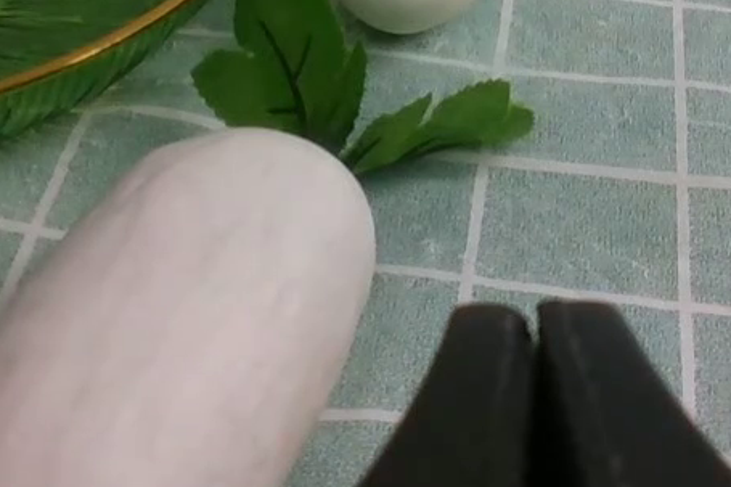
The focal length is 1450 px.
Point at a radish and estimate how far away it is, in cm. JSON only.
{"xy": [130, 407], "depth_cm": 22.9}
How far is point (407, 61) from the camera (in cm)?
38.4
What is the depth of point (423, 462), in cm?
8.9
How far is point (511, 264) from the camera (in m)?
0.33
